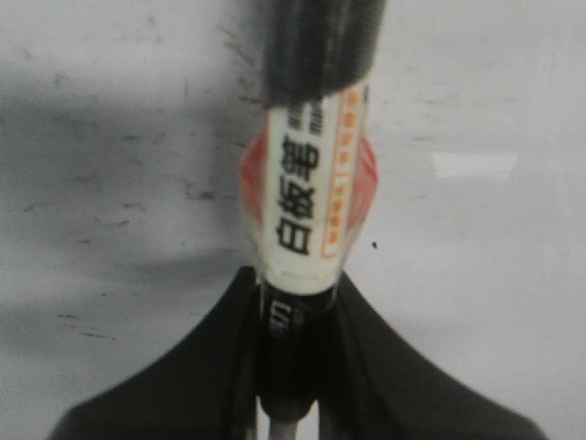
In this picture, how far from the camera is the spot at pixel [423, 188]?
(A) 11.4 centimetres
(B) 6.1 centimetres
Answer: (A)
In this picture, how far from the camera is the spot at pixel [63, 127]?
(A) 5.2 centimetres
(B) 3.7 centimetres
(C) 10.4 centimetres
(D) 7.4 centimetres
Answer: (C)
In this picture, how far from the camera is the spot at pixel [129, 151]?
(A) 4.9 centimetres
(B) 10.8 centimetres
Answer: (B)
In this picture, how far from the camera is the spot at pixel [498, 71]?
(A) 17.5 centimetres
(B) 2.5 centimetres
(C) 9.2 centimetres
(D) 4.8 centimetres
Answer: (C)
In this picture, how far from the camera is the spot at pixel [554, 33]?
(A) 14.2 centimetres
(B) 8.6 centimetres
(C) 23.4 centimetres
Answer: (B)
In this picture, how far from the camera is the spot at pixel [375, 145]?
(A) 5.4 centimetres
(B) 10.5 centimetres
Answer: (B)
